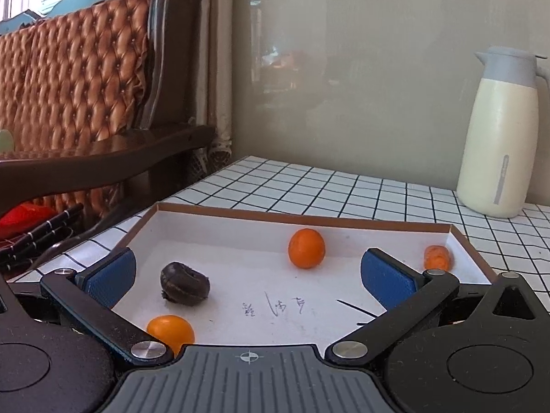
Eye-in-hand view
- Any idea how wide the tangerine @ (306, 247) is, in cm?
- Something like 4 cm.
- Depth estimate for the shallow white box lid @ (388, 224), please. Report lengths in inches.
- Around 13 in.
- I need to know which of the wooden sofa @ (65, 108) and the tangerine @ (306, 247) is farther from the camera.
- It would be the wooden sofa.
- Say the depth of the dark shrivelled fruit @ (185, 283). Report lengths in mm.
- Around 263 mm.
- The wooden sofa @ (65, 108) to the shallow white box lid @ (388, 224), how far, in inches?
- Approximately 27 in.
